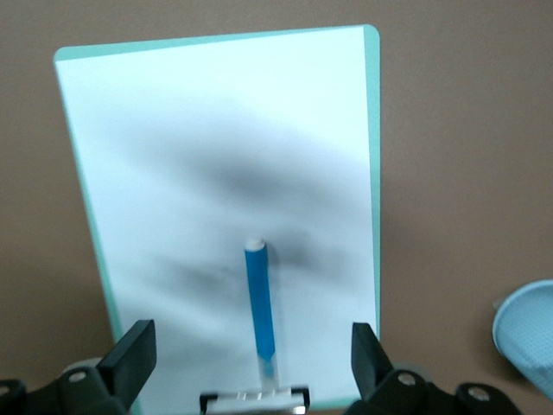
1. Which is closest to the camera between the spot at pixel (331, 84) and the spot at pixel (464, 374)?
the spot at pixel (331, 84)
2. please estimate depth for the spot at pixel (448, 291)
275 mm
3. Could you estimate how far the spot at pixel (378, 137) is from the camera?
244 mm
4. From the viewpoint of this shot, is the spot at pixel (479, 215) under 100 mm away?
no
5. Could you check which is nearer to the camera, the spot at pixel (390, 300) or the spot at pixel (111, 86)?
the spot at pixel (111, 86)
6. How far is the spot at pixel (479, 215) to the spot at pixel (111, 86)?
290 mm
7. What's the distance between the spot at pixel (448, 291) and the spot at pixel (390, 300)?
48 mm
